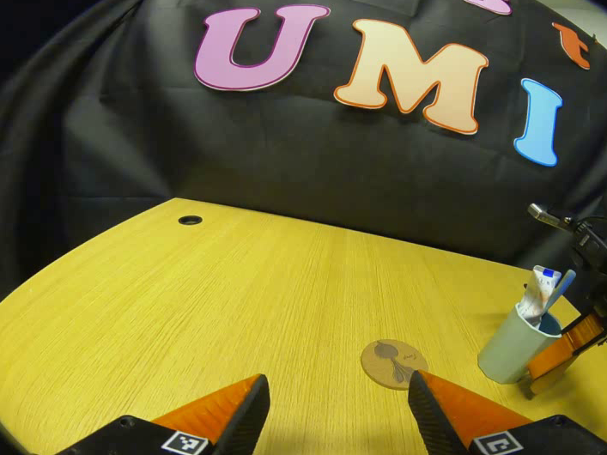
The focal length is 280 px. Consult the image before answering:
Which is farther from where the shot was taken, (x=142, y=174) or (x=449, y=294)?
(x=142, y=174)

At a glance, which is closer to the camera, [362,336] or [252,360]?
[252,360]

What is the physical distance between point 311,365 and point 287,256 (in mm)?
268

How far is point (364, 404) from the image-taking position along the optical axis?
0.209 m

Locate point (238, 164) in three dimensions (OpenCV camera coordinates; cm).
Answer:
(-15.7, -17.1, 62.6)

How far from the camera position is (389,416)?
194mm

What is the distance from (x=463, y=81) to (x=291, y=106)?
41.4 centimetres

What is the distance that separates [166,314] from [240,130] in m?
0.469

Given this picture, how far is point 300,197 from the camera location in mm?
662

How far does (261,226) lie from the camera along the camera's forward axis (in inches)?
23.90

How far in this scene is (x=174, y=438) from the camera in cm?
5.9

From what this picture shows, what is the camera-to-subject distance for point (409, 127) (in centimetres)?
56.3

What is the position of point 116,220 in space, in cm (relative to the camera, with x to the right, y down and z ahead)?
(-49.9, -4.1, 60.7)

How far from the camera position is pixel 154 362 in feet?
0.708

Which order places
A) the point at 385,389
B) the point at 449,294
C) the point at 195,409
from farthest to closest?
the point at 449,294 > the point at 385,389 > the point at 195,409

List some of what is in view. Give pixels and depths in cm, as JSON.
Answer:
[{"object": "coaster", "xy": [394, 362], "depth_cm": 26.7}]

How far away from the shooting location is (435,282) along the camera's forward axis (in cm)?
48.4

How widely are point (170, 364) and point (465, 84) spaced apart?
2.637 ft
